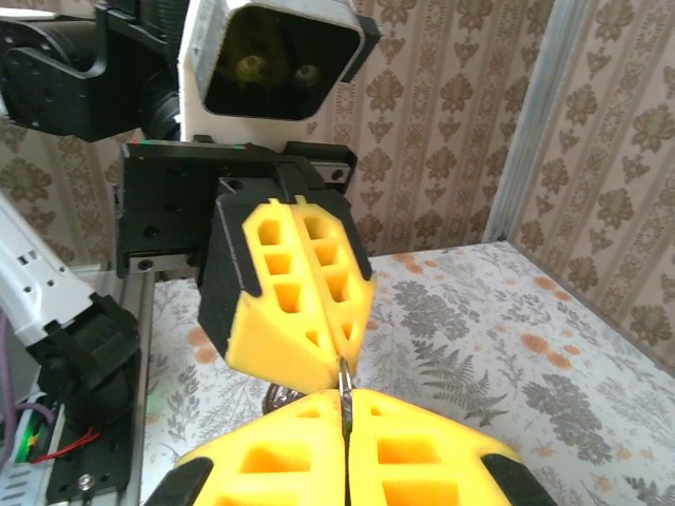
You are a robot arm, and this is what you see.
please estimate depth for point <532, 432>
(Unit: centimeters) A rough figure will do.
approx. 49 centimeters
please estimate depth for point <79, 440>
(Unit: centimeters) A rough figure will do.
approx. 42 centimeters
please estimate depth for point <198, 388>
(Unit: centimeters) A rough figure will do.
approx. 51 centimeters
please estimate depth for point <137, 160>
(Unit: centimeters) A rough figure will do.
approx. 13 centimeters
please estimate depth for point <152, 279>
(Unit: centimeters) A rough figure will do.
approx. 68 centimeters
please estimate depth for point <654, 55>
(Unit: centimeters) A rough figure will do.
approx. 61 centimeters
